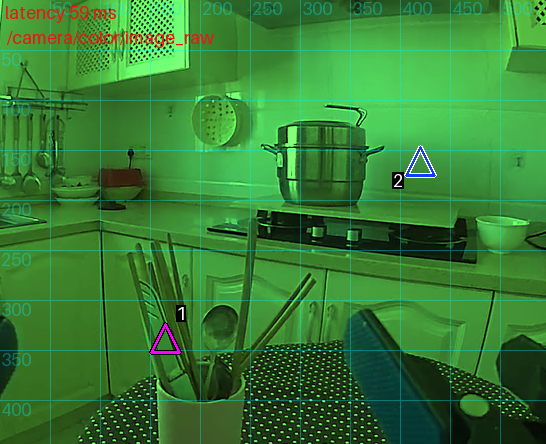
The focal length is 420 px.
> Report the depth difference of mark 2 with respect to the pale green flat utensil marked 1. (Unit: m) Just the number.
1.08
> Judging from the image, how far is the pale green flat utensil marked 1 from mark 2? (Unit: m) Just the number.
1.28
